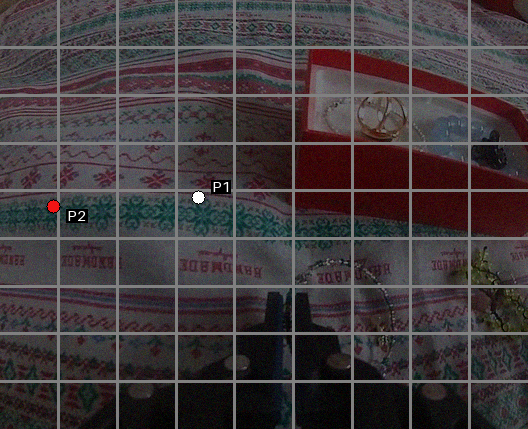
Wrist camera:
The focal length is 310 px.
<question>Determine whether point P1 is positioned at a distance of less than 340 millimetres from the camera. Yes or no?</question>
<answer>Yes.</answer>
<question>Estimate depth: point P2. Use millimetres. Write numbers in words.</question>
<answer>One hundred forty millimetres.</answer>
